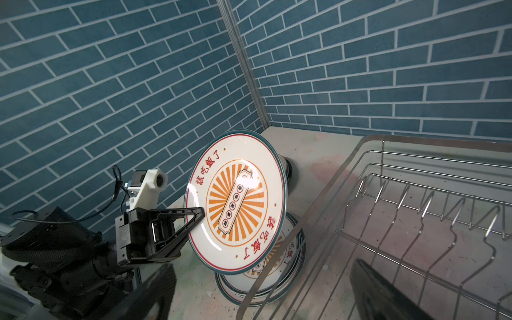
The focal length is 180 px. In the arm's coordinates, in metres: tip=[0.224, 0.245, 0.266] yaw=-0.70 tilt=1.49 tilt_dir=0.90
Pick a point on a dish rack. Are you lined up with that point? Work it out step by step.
Dish rack: at (411, 208)
Spot straight below the gripper: below the image
Offset right in the image ≈ 0.228 m
Offset up in the image ≈ 0.203 m
Image right, in the arm's axes = (cos(yaw), sin(yaw)) = (cos(-0.70), sin(-0.70)) = (0.765, -0.644)
Image up, in the arm's axes = (-sin(yaw), cos(yaw)) = (0.644, 0.765)
Move = offset right * image right + offset up * image up = 0.228 * (0.765, -0.644) + 0.203 * (0.644, 0.765) = (0.305, 0.008) m
New position = tip + move = (0.224, 0.245) + (0.305, 0.008) = (0.529, 0.253) m
Length of the move = sqrt(0.305^2 + 0.008^2) = 0.305 m
Lined up (within 0.02 m)? 0.305 >= 0.02, so no
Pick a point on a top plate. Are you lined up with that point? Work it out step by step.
Top plate: at (237, 182)
Spot straight below the gripper: below the image
Offset right in the image ≈ -0.045 m
Offset up in the image ≈ 0.146 m
Image right, in the arm's axes = (cos(yaw), sin(yaw)) = (cos(-0.70), sin(-0.70)) = (0.765, -0.644)
Image up, in the arm's axes = (-sin(yaw), cos(yaw)) = (0.644, 0.765)
Move = offset right * image right + offset up * image up = -0.045 * (0.765, -0.644) + 0.146 * (0.644, 0.765) = (0.060, 0.141) m
New position = tip + move = (0.224, 0.245) + (0.060, 0.141) = (0.284, 0.386) m
Length of the move = sqrt(0.060^2 + 0.141^2) = 0.153 m
Lined up (within 0.02 m)? 0.153 >= 0.02, so no
